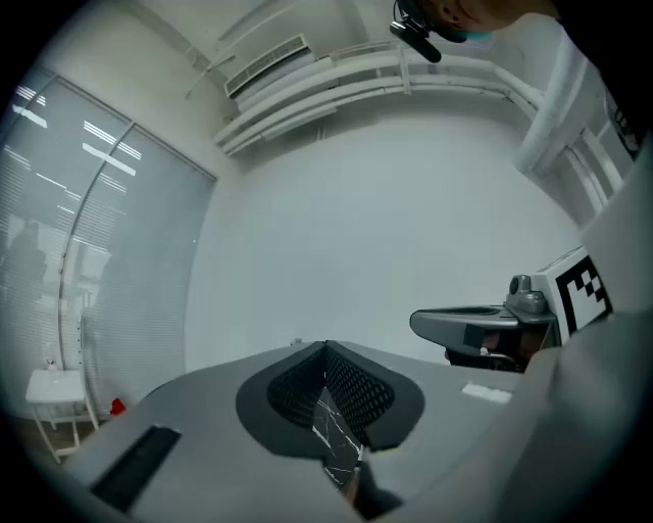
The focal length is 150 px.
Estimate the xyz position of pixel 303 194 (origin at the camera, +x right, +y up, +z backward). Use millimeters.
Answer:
(-182, 565, -1205)

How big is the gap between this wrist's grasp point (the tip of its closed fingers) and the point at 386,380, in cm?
6.0

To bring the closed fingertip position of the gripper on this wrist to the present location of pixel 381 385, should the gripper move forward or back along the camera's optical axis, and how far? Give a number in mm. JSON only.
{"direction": "back", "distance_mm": 57}

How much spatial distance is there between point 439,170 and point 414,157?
205mm

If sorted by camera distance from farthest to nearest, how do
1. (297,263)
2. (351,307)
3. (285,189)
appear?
(285,189) > (297,263) > (351,307)

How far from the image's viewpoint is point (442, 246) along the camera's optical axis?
0.735 meters

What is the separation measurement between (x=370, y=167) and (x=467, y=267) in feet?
3.074

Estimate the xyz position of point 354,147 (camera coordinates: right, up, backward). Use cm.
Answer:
(25.2, 100.0, -114.1)

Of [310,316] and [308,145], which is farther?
[308,145]

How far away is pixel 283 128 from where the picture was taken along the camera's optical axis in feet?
4.210

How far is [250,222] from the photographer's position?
138.2cm

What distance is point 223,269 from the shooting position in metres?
1.381

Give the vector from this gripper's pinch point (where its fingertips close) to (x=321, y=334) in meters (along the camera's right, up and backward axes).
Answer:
(-0.030, -0.380, -0.766)

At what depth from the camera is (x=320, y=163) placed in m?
1.228

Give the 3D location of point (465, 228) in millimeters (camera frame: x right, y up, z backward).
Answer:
(804, 198, -691)

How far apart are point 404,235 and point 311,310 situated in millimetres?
719

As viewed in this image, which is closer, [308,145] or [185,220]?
[185,220]

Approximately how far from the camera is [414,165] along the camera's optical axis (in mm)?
898

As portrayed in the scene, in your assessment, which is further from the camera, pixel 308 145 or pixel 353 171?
pixel 308 145

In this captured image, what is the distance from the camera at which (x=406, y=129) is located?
0.997 meters

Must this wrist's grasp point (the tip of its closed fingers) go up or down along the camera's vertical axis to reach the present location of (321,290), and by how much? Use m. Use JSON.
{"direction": "down", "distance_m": 0.120}

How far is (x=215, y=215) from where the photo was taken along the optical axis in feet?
4.647

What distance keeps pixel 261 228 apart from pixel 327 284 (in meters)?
0.806

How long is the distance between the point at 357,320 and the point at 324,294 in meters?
0.247

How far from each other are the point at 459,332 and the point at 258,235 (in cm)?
141.1

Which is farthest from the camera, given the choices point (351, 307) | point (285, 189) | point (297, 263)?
point (285, 189)

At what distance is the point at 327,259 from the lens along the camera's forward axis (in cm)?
98.0
